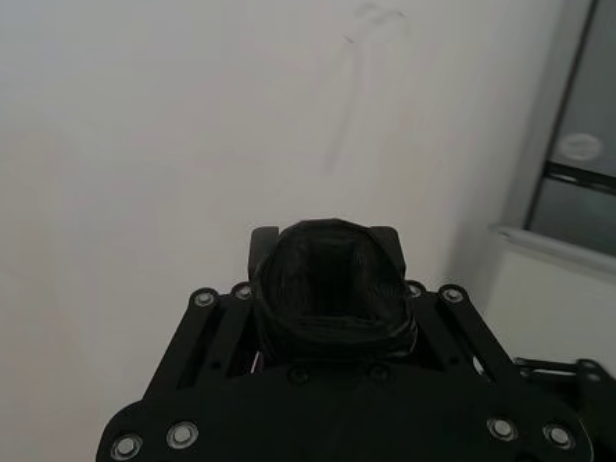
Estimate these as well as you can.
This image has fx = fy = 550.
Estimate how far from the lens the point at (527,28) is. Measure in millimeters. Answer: approximately 753 mm
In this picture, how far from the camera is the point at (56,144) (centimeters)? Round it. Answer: approximately 25 cm
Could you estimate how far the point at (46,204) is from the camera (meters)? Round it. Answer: approximately 0.25 m
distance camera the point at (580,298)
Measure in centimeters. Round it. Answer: approximately 89 cm
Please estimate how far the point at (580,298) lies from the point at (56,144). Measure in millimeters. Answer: approximately 860 mm
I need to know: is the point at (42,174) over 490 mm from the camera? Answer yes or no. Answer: no
